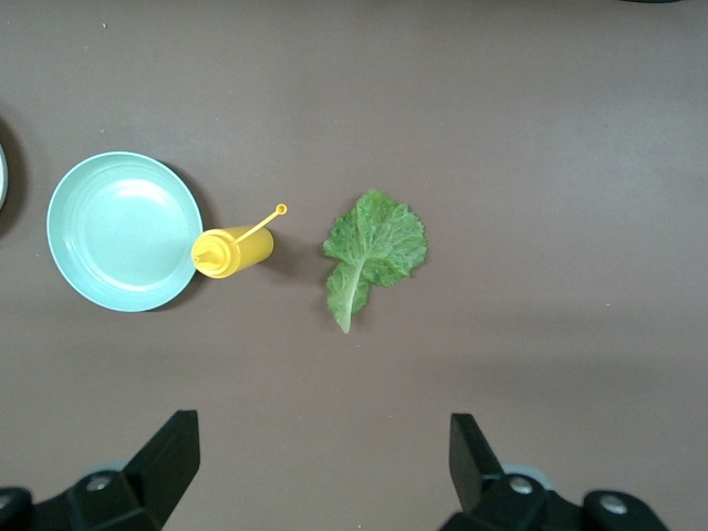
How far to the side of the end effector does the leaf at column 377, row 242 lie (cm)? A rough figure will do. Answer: Maybe 4 centimeters to the right.
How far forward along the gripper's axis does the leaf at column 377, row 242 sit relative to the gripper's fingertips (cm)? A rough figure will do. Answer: Estimated 37 centimeters.
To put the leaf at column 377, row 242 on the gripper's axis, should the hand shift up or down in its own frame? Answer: The gripper should go up.
